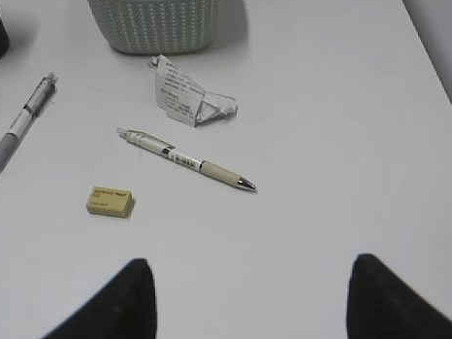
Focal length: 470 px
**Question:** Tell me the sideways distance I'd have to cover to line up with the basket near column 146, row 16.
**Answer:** Left: 10.1 cm

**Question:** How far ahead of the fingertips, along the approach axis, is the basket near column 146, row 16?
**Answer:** ~41.8 cm

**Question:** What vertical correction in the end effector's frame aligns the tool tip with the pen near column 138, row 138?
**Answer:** Down: 6.5 cm

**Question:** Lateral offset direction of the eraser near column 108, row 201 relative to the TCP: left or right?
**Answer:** Left

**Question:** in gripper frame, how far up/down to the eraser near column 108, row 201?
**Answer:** Down: 9.7 cm

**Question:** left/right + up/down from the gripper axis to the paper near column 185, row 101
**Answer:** Left: 6.0 cm, down: 3.7 cm

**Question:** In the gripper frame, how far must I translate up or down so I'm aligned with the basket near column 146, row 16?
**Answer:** Up: 3.6 cm

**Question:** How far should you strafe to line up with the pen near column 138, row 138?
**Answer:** Left: 10.3 cm

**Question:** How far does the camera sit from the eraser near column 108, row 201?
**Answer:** ~39.6 cm

